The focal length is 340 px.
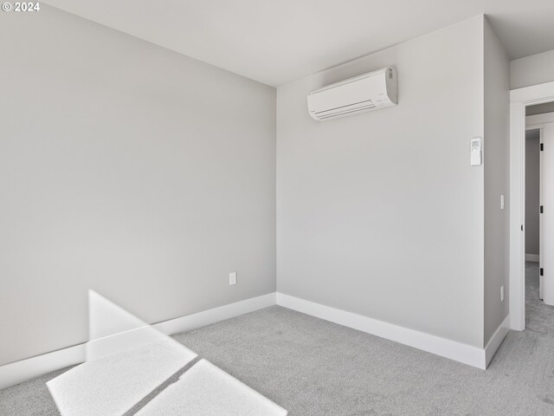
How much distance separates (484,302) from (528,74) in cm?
209

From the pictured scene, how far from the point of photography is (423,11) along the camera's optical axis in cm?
229

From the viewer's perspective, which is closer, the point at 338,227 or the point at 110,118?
the point at 110,118

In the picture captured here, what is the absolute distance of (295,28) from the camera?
250 centimetres

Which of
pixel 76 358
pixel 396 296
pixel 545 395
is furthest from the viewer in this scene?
pixel 396 296

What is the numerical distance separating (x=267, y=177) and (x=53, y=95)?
81.4 inches

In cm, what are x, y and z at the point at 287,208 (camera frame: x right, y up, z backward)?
(12, 0, -373)

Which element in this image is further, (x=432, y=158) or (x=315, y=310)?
(x=315, y=310)

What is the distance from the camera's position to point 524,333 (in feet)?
9.67

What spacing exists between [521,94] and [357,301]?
7.71 ft

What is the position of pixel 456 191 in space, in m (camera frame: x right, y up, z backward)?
(1.33, 0.12, -2.49)

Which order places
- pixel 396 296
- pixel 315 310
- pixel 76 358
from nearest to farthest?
pixel 76 358, pixel 396 296, pixel 315 310

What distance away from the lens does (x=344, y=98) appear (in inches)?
116

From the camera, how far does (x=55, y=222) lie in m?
2.28

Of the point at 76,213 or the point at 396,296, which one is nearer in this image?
the point at 76,213

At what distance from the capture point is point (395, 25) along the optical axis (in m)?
2.48

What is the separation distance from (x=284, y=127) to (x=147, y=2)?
187cm

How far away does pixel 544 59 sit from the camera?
2.88 metres

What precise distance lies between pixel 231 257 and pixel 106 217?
1254mm

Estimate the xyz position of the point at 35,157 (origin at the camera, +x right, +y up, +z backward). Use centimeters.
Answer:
(-158, 33, -219)

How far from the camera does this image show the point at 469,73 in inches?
94.9

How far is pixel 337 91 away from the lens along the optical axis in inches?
118

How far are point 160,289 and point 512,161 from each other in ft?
10.8
